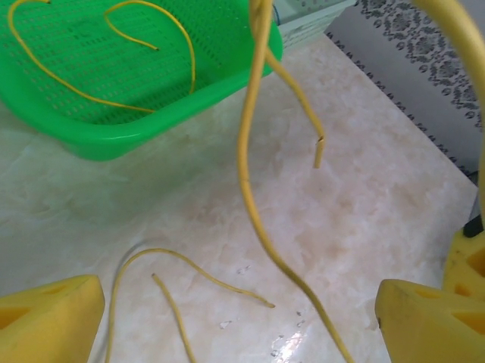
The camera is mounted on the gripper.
Q1. If a crop mistakenly cut the part of the green basket near 66,33 out of the photo, which half was kept, right or left?
A1. right

Q2. Which half of the photo would you search to find the part of the green basket near 66,33, right or left?
A2. left

